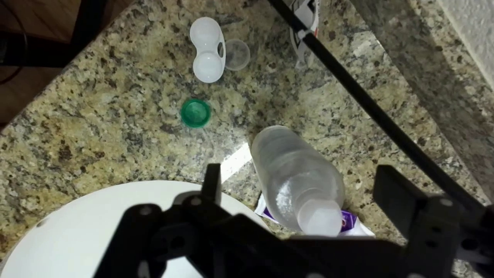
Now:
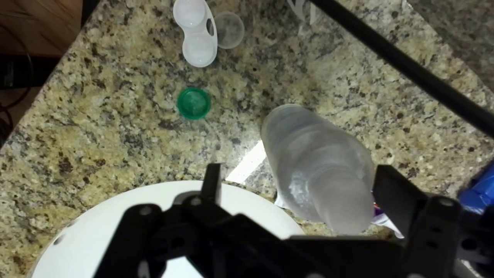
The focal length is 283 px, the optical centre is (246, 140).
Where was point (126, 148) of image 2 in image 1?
[126, 145]
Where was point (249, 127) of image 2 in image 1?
[242, 141]
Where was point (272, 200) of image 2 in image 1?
[252, 208]
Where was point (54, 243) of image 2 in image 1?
[37, 225]
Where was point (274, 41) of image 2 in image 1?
[274, 70]
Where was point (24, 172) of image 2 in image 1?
[24, 154]
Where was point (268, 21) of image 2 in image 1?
[271, 52]
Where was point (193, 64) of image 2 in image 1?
[200, 79]
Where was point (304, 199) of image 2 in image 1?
[287, 210]
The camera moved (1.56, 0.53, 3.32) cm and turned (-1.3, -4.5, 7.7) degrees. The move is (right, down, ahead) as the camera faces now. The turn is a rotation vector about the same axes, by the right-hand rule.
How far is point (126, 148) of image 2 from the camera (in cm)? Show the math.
Same point in image 1: (126, 145)
Lens distortion: small
Corrected for the turn = (126, 145) rotated by (1.3, 4.5, -7.7) degrees = (153, 153)
Shift in x = 153 - 126 = 27 px
Pixels from centre = 153 - 246 = -93 px
Depth = (focal length * move right - pixels from centre * move ahead) / shift = (283 * 1.56 - (-93) * 3.32) / 27 = (441.48 - (-308.76)) / 27 = 750.24 / 27 = 27.8 cm
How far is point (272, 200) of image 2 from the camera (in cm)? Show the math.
Same point in image 1: (252, 208)
Lens distortion: small
Corrected for the turn = (252, 208) rotated by (1.3, 4.5, -7.7) degrees = (283, 199)
Shift in x = 283 - 272 = 11 px
Pixels from centre = 283 - 246 = 37 px
Depth = (focal length * move right - pixels from centre * move ahead) / shift = (283 * 1.56 - 37 * 3.32) / 11 = (441.48 - 122.84) / 11 = 318.64 / 11 = 29.0 cm
